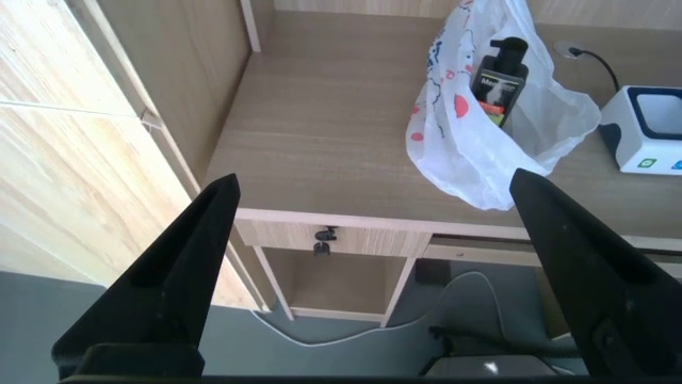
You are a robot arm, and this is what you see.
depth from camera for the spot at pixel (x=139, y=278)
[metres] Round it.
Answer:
0.08
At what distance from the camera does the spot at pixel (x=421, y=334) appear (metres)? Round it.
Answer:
1.04
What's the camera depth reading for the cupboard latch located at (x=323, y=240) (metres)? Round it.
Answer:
0.49
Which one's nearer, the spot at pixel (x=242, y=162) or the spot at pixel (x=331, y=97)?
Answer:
spot at pixel (x=242, y=162)
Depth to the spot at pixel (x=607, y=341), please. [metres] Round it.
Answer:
0.08
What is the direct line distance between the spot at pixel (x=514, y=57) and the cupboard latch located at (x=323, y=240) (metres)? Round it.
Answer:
0.34
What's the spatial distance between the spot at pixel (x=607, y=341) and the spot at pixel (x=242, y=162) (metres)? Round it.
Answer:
0.46
